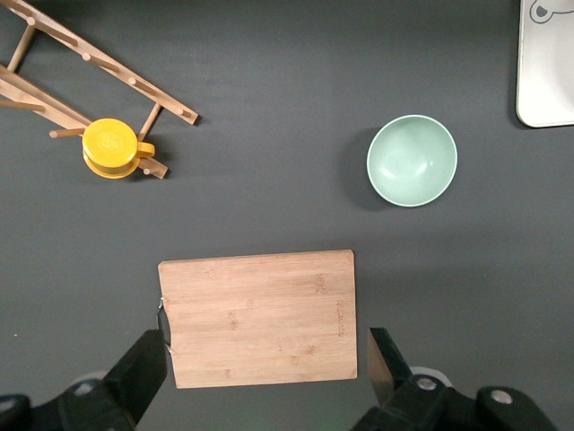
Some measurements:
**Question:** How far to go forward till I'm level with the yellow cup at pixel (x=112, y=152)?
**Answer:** 307 mm

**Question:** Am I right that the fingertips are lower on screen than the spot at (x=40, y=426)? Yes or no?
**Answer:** no

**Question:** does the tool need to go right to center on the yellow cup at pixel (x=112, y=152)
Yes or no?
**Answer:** no

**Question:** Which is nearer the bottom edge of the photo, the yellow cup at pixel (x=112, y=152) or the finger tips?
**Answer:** the finger tips

